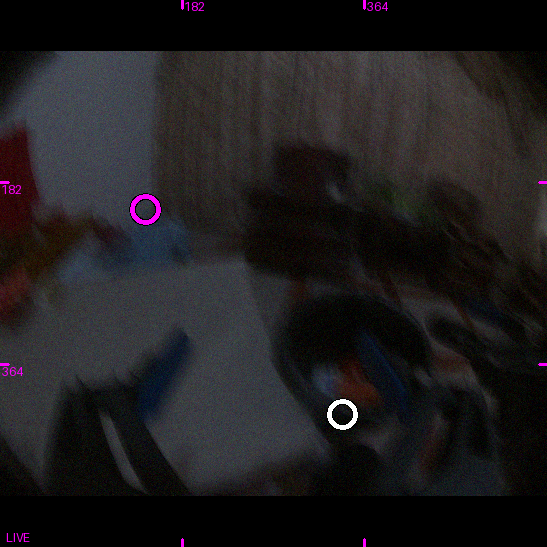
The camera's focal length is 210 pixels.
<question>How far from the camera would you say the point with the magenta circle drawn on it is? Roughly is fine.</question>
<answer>219 centimetres</answer>
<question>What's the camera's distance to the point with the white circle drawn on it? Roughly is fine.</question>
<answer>25 centimetres</answer>
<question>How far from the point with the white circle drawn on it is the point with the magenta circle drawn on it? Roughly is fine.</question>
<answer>276 centimetres</answer>
